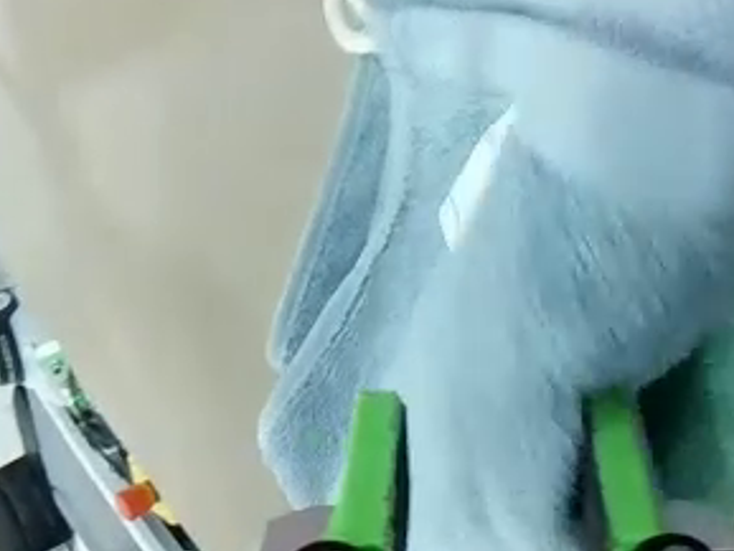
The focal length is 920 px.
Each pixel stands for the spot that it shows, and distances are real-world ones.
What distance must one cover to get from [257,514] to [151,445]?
0.562 feet

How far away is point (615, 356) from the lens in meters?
0.169

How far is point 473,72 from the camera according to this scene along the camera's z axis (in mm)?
219

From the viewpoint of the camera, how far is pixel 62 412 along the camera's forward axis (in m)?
1.369

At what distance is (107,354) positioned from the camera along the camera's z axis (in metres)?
0.714

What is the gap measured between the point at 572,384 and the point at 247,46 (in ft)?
0.879

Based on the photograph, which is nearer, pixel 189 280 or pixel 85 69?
pixel 189 280

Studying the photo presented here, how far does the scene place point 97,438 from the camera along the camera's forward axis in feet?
4.283

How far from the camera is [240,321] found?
0.481 m

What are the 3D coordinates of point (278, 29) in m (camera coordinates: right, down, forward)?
(-0.038, -0.101, 0.367)

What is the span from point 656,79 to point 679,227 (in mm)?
28

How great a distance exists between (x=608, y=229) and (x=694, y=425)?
0.222 ft

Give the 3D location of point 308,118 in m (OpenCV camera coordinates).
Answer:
(-0.024, -0.064, 0.369)

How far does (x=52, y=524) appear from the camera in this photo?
356.2 cm

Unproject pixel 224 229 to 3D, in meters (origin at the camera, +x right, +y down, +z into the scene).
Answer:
(-0.072, -0.023, 0.463)

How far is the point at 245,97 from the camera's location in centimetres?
40.8

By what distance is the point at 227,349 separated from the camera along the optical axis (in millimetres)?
509

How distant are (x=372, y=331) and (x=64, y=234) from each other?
20.37 inches

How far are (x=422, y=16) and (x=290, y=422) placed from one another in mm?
127
